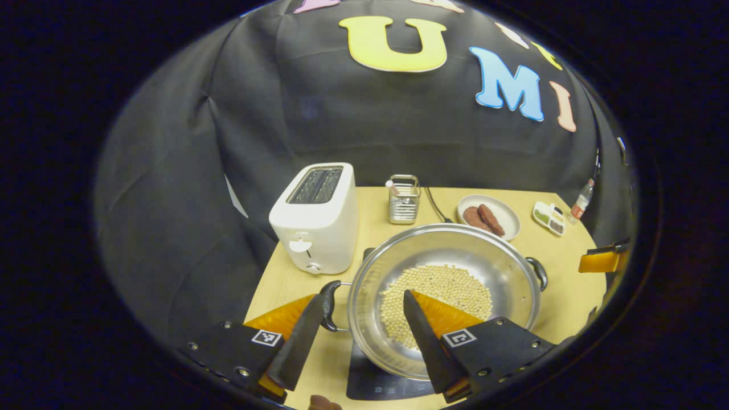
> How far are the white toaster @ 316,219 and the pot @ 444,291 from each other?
24.5 cm.
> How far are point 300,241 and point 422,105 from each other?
53.9 cm.
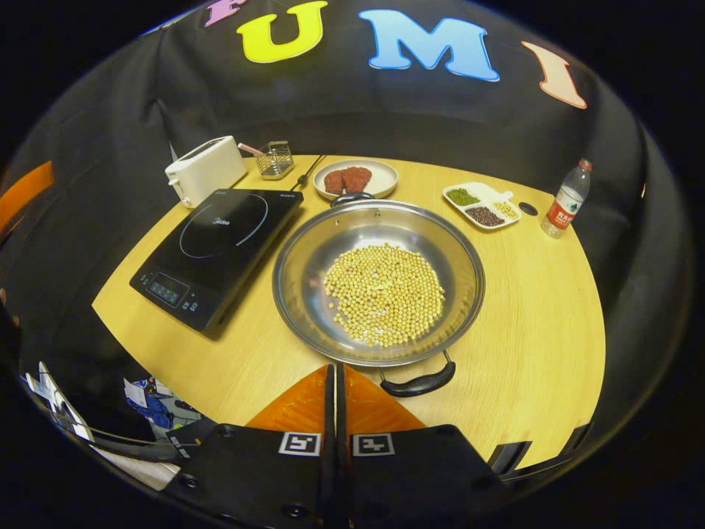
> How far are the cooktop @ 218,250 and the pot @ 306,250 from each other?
16.2 cm.
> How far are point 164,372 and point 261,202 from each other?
40.9 cm.
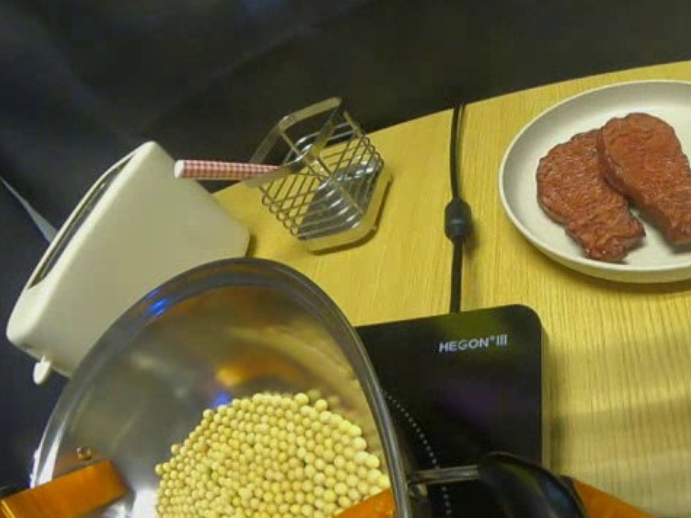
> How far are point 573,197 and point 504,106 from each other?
21.5 cm.
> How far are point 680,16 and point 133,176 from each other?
53.4 cm.
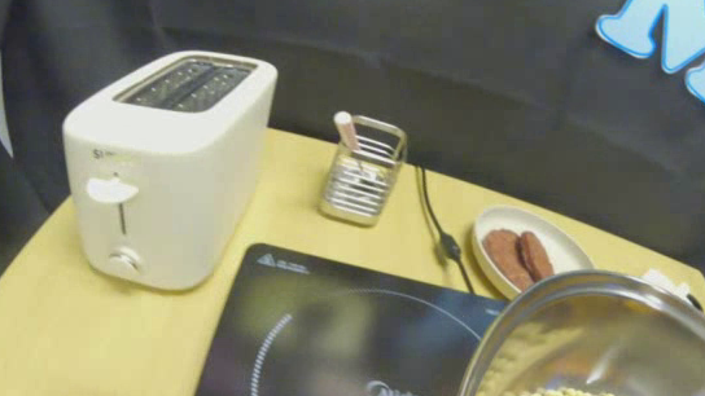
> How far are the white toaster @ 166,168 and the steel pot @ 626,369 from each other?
34.2 cm.
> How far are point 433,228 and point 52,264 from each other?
46.4 cm.
